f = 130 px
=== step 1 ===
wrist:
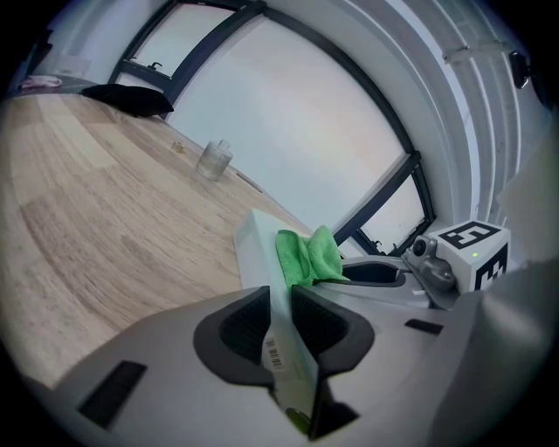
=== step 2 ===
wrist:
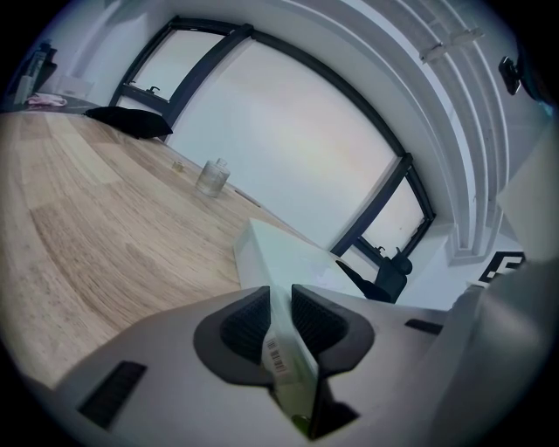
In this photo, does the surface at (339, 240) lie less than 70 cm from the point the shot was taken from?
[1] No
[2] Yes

[1] No

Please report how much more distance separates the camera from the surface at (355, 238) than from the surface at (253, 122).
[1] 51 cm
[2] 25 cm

[2] 25 cm

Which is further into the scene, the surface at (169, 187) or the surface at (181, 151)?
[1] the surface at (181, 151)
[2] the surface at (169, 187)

[1] the surface at (181, 151)

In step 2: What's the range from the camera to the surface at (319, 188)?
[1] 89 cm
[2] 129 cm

[1] 89 cm

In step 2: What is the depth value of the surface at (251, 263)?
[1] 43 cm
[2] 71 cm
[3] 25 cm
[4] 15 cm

[4] 15 cm

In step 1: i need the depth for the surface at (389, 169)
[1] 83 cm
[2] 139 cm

[1] 83 cm

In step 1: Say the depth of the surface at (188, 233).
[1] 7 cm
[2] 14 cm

[2] 14 cm

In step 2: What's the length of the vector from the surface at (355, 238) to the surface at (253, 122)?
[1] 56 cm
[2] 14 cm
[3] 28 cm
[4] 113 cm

[4] 113 cm

